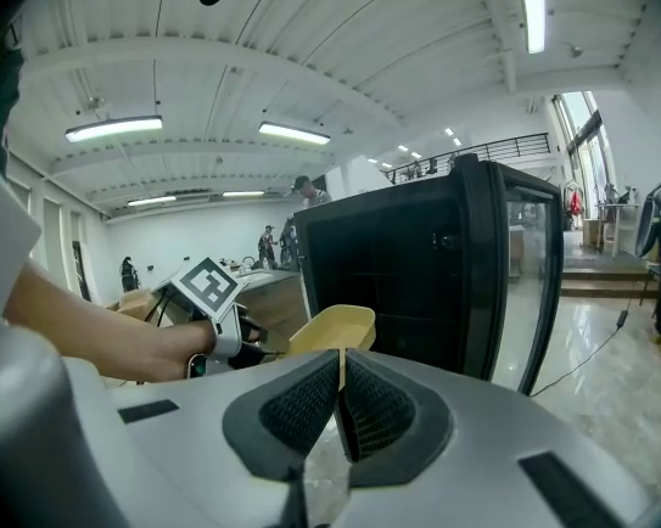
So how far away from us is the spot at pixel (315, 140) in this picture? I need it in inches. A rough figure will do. About 103 in.
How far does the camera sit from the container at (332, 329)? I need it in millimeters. I'd say 359 mm.
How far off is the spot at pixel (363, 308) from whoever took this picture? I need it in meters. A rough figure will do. It's about 0.33 m away.
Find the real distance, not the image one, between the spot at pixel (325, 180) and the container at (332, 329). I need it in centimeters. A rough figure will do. About 491 cm.
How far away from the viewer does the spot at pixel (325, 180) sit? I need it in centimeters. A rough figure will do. Roughly 466 cm from the viewpoint.
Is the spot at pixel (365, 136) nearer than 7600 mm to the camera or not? yep
